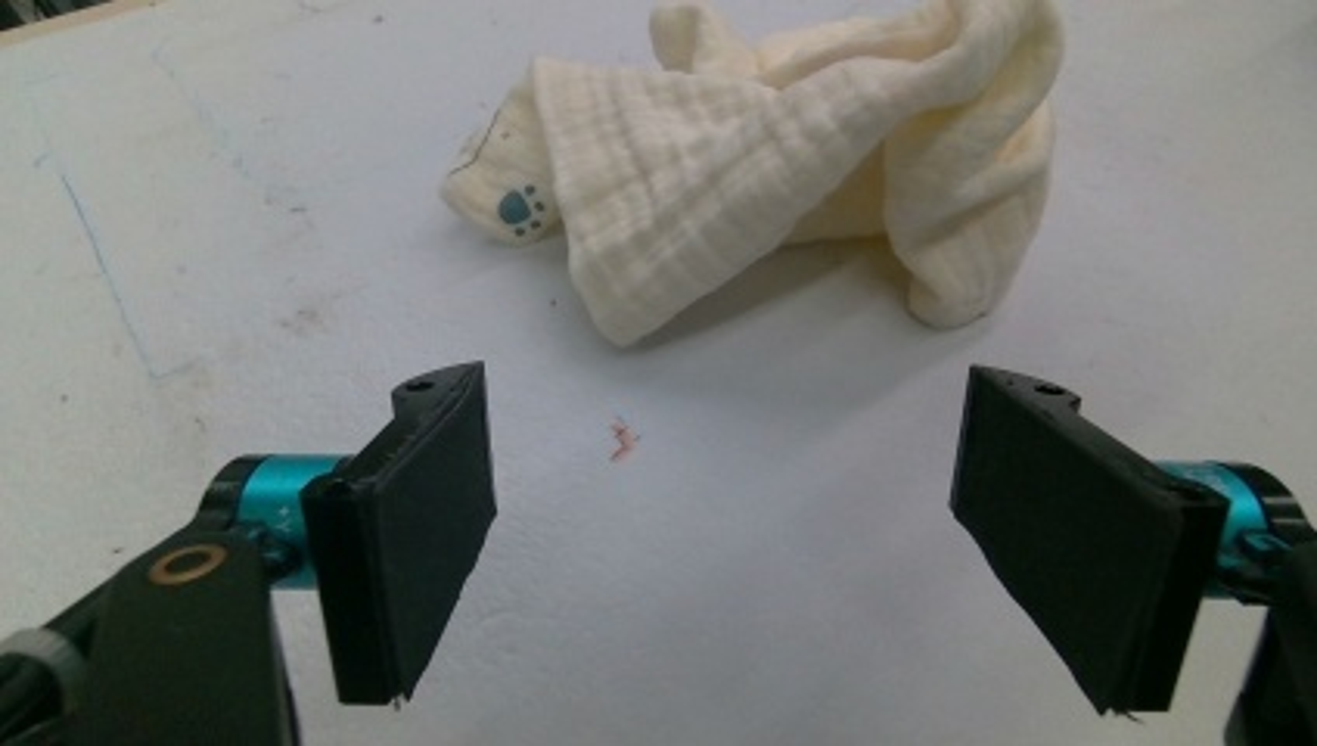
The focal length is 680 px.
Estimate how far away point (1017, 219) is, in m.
0.180
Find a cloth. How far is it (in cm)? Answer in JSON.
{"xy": [778, 153], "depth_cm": 15.2}
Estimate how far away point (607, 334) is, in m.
0.186
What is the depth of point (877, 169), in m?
0.179
